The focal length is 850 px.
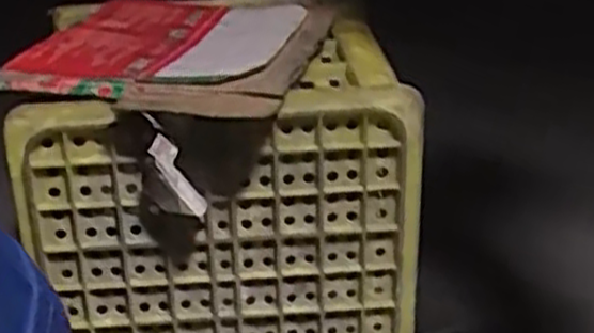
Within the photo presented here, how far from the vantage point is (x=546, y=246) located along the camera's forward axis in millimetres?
1257

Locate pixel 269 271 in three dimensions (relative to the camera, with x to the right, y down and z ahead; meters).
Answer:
(-0.024, 0.093, 0.755)

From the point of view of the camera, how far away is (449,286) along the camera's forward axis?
1264mm

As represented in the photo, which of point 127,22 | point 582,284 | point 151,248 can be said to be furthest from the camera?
point 582,284

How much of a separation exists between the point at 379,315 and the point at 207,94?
278 mm

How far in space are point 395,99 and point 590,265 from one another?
0.659 m

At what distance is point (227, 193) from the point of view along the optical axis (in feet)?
2.323

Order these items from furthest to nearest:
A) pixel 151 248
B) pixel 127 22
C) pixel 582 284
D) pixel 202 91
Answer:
pixel 582 284, pixel 127 22, pixel 151 248, pixel 202 91

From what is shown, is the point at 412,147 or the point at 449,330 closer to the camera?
the point at 412,147

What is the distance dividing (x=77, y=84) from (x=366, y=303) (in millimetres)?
326

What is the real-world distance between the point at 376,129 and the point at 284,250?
0.454 feet

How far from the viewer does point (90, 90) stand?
663 millimetres

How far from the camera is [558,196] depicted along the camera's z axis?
4.054 feet

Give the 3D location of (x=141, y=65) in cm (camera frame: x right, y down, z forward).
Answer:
(-13.0, -8.4, 70.2)

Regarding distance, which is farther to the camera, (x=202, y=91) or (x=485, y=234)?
(x=485, y=234)

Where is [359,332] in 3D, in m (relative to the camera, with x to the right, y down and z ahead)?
(0.058, 0.155, 0.800)

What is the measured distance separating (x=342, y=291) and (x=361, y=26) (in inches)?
10.05

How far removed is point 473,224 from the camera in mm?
1301

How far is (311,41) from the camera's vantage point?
771 millimetres

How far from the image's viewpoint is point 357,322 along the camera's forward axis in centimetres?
79.5

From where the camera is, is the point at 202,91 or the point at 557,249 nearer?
the point at 202,91

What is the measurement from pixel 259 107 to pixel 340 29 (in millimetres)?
204

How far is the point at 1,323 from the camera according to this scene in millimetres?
233
